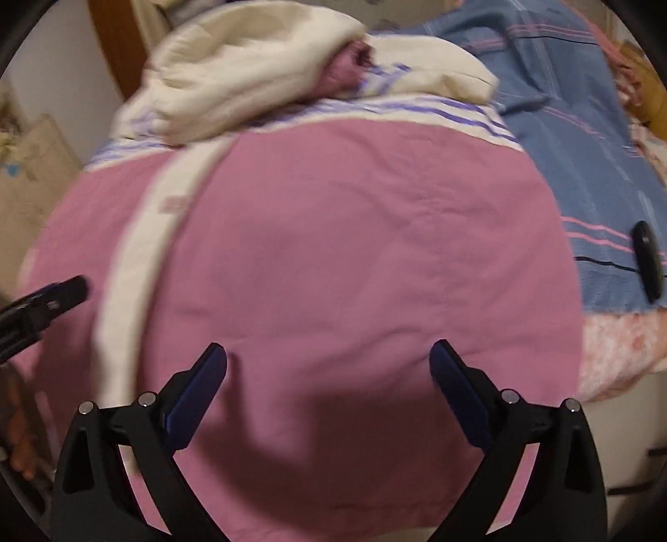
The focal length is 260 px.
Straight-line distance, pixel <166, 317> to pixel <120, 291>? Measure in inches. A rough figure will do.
2
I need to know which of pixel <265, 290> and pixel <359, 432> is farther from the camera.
pixel <265, 290>
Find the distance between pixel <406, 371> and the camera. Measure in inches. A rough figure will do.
5
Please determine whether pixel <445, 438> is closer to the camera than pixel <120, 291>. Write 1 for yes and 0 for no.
1
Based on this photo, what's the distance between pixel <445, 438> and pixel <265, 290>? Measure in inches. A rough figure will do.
5
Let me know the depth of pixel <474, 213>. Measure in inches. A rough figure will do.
6
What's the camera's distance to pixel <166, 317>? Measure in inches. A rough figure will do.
5
